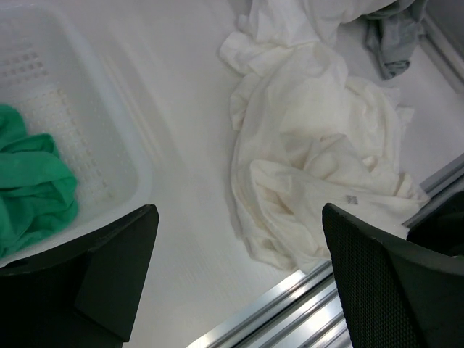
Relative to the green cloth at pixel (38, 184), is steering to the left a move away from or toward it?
toward

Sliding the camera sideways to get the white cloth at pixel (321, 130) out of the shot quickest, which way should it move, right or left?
left

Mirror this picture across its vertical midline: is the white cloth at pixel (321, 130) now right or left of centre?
left

